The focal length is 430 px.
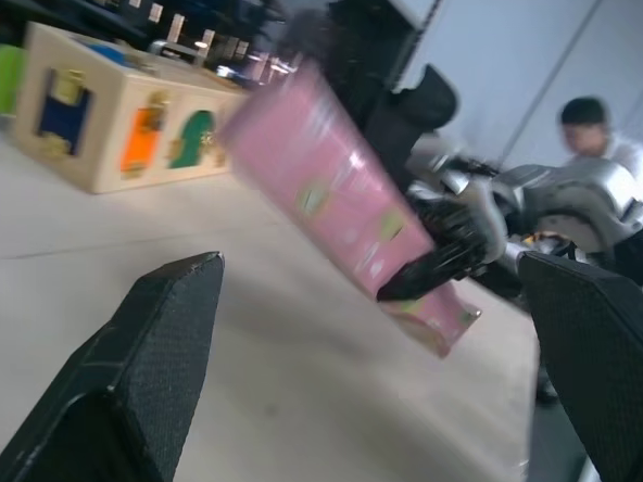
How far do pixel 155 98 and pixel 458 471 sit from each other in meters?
0.42

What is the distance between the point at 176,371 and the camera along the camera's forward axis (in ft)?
0.24

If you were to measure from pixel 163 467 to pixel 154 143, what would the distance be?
44.6 centimetres

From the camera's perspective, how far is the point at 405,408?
0.34 meters

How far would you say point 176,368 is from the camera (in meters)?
0.07

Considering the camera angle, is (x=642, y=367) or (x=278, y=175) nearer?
(x=642, y=367)

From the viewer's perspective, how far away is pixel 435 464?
29.7 cm

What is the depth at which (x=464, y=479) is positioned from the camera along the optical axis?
29.6 centimetres

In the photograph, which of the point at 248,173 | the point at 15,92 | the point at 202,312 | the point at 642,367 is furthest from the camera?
the point at 15,92

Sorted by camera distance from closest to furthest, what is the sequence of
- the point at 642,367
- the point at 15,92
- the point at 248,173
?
the point at 642,367, the point at 248,173, the point at 15,92

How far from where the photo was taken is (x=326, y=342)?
371mm

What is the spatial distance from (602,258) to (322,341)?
9.28 inches

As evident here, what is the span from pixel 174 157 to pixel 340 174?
299 millimetres

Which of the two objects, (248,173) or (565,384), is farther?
(248,173)

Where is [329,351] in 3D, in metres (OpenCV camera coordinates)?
(0.007, 0.093, 0.361)

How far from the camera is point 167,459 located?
7.0cm

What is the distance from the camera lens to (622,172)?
0.33m

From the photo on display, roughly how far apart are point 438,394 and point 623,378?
0.34 m

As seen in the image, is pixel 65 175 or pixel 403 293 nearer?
pixel 403 293

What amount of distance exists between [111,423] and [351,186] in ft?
0.77

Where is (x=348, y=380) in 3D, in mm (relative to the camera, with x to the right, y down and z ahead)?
(21, 110, 337)

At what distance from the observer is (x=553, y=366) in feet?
0.28

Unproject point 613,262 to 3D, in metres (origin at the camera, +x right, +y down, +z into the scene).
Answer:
(0.227, 0.016, 0.325)
